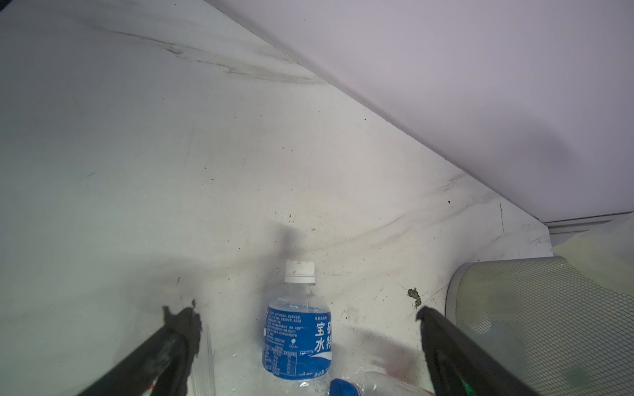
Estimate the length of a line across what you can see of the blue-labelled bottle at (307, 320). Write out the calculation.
Actual size ≈ 6.0 cm
Edges: (265, 318), (331, 322)
Apparent size = √((331 − 265)² + (322 − 318)²) = 66 px
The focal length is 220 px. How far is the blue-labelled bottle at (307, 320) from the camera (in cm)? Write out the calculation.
Distance from the camera = focal length × actual size / apparent size = 220 × 6.0 / 66 = 20.0 cm
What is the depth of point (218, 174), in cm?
24.4
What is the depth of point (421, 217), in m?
0.39
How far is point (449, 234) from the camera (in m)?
0.42
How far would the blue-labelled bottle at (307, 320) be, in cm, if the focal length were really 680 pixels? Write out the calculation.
Distance from the camera = focal length × actual size / apparent size = 680 × 6.0 / 66 = 61.8 cm
